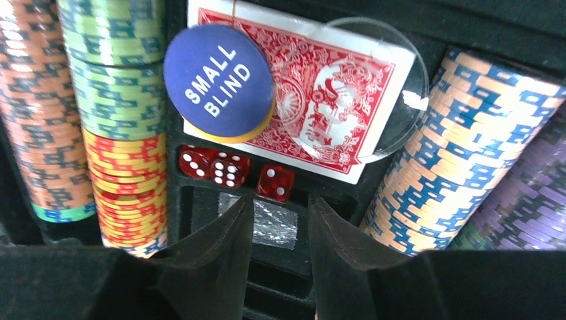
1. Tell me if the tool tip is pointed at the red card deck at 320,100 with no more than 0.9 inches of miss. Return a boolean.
False
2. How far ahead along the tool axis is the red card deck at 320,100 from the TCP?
1.4 centimeters.
